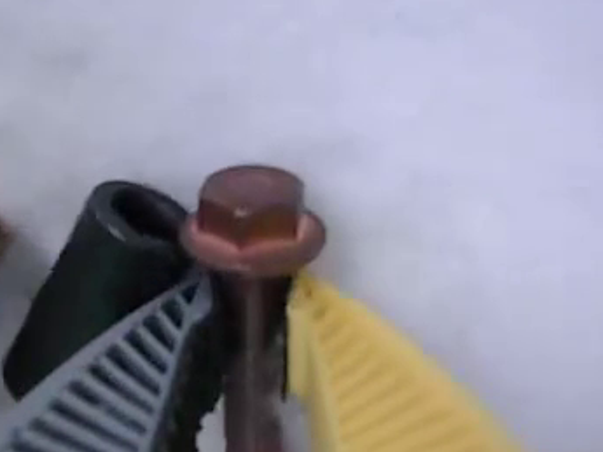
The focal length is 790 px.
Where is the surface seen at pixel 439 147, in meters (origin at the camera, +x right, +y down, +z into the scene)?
(0.022, -0.013, 0.126)

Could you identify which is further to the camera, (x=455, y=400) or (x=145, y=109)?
(x=145, y=109)

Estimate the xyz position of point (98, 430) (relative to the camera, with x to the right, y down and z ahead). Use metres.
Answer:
(-0.024, 0.024, 0.096)

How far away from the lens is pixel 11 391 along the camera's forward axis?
0.455ft

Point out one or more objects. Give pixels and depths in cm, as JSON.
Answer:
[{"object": "loose black sleeve", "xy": [100, 287], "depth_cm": 12.6}]

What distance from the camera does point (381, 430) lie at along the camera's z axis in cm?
9.9

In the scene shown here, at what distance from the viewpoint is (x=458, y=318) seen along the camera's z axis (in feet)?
0.451

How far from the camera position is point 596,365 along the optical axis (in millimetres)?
141

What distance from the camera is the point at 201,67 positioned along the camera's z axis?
0.122 m

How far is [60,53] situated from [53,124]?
0.038ft

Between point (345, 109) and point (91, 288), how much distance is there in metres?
0.050

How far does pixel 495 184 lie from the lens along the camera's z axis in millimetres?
128

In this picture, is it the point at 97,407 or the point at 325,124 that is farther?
the point at 325,124

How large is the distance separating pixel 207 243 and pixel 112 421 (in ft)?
0.090

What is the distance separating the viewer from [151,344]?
110 mm

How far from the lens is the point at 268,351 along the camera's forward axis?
0.405 feet
